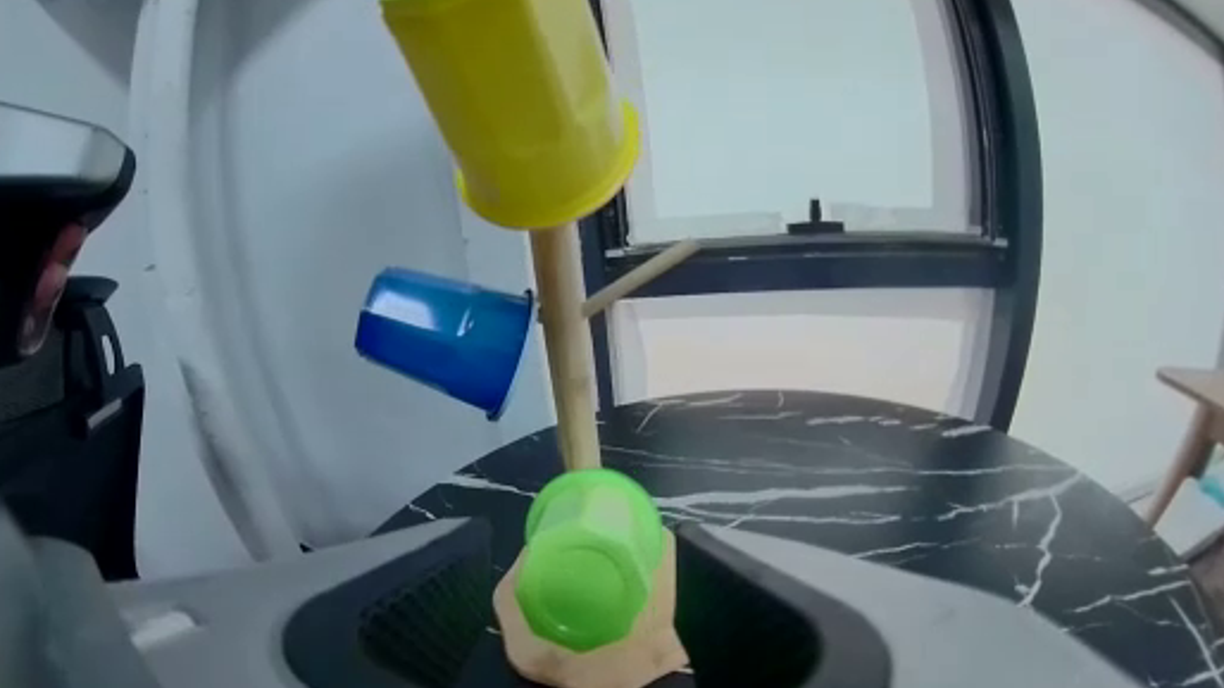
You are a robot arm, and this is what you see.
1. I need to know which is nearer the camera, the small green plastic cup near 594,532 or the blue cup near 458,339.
the small green plastic cup
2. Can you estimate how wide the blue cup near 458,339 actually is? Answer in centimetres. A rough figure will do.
around 5cm
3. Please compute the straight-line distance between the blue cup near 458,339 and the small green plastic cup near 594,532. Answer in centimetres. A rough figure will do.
around 10cm
